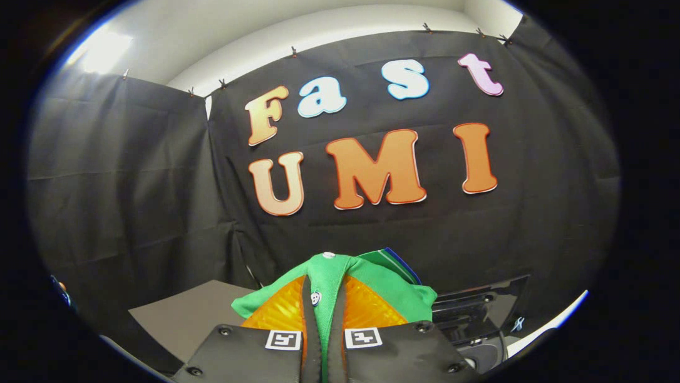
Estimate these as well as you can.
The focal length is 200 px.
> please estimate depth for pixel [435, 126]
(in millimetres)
approximately 775 millimetres
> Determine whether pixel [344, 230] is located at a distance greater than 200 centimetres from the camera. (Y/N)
N
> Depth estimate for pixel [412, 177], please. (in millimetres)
approximately 797 millimetres
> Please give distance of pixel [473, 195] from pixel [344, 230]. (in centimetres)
approximately 59.3 centimetres
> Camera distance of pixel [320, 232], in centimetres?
approximately 95.8 centimetres
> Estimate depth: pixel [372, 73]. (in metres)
approximately 0.882 metres
